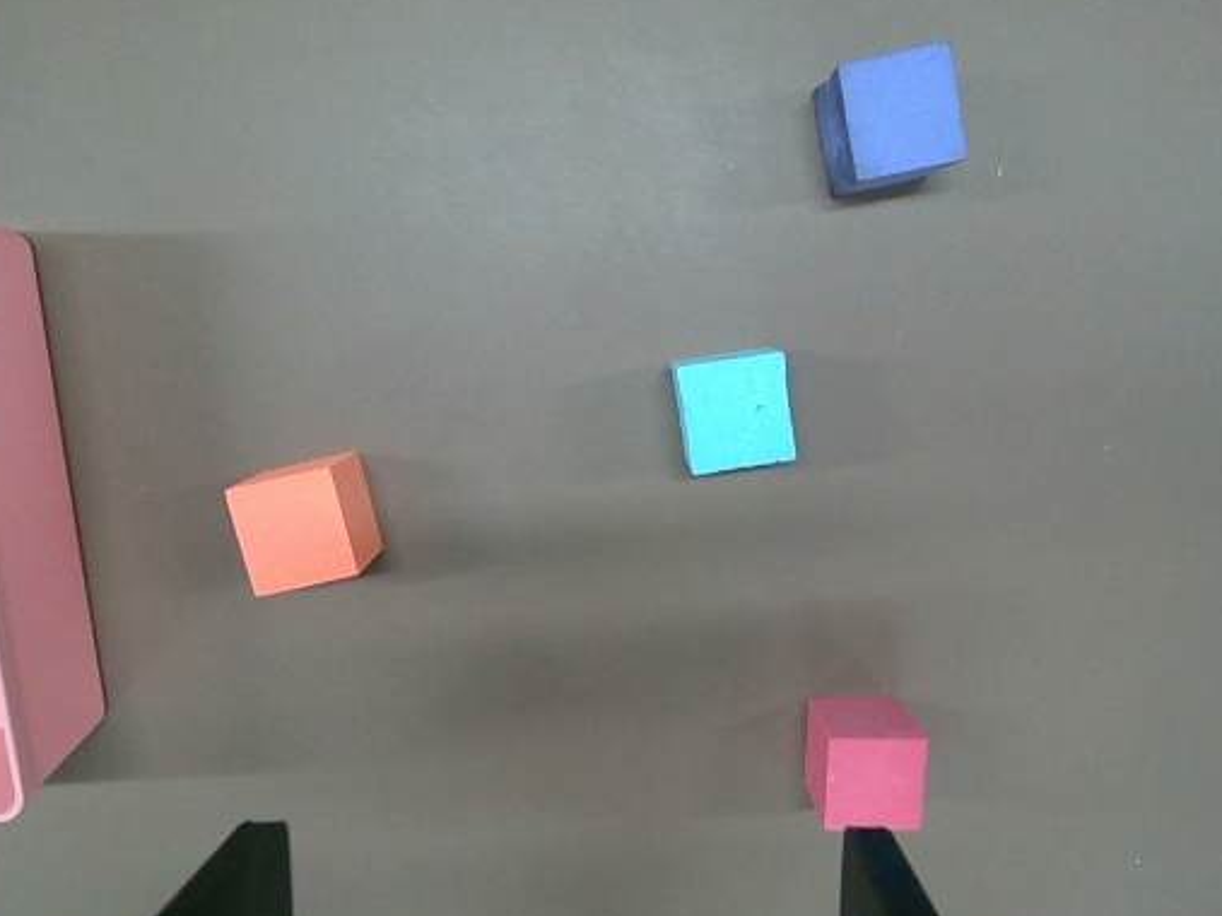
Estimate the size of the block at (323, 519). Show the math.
Physical span ≈ 7.5 cm
Opposite edges: (239, 541), (372, 507)
Apparent span = √((372 − 239)² + (541 − 507)²) = 137 px
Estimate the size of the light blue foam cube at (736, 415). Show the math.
Physical span ≈ 6.1 cm
Opposite edges: (728, 356), (744, 468)
Apparent span = √((744 − 728)² + (468 − 356)²) = 113 px
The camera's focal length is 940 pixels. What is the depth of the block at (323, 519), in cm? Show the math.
Distance from the camera = focal length × physical span / apparent span = 940 × 7.5 / 137 = 51.5 cm
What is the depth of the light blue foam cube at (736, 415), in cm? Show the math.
Distance from the camera = focal length × physical span / apparent span = 940 × 6.1 / 113 = 50.7 cm
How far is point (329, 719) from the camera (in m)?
0.59
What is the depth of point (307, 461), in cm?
55.9
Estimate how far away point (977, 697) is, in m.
0.60
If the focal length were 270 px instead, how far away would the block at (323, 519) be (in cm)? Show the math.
Distance from the camera = focal length × physical span / apparent span = 270 × 7.5 / 137 = 14.8 cm
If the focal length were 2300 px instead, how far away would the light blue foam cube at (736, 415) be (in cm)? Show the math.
Distance from the camera = focal length × physical span / apparent span = 2300 × 6.1 / 113 = 124.2 cm
